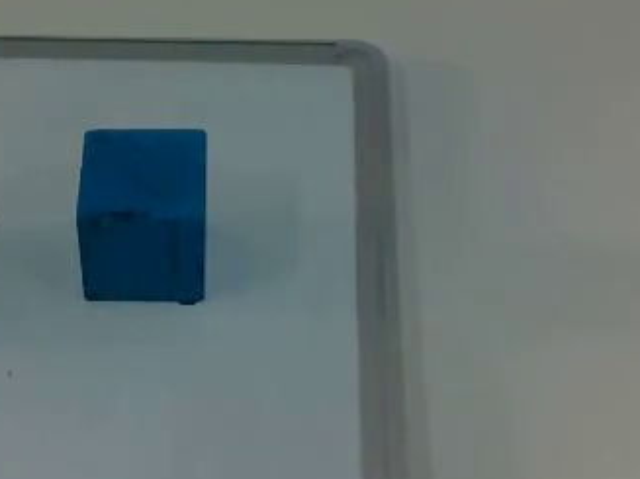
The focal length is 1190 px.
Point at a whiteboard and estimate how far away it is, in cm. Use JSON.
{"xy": [188, 433], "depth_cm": 44.3}
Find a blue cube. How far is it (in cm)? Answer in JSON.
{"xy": [145, 178], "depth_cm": 45.9}
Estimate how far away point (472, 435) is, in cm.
44.0
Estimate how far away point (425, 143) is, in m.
0.545
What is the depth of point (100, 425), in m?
0.447
